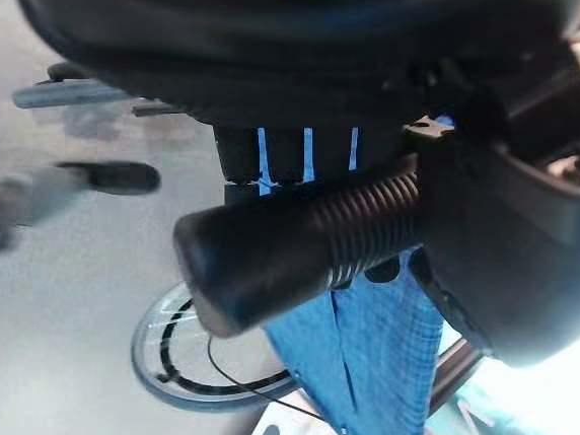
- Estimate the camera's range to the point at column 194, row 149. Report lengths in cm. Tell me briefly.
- The depth is 78.5 centimetres.
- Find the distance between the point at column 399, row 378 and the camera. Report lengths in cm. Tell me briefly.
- Close to 23.4 centimetres.
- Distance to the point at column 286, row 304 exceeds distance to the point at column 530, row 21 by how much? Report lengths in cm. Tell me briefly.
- Approximately 2.8 centimetres.
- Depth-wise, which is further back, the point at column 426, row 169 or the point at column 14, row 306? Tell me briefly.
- The point at column 14, row 306 sits farther back.
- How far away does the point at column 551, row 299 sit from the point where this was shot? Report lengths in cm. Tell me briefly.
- It's about 5.8 centimetres away.
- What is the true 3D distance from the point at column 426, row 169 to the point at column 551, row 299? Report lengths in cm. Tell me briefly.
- That's roughly 3.8 centimetres.
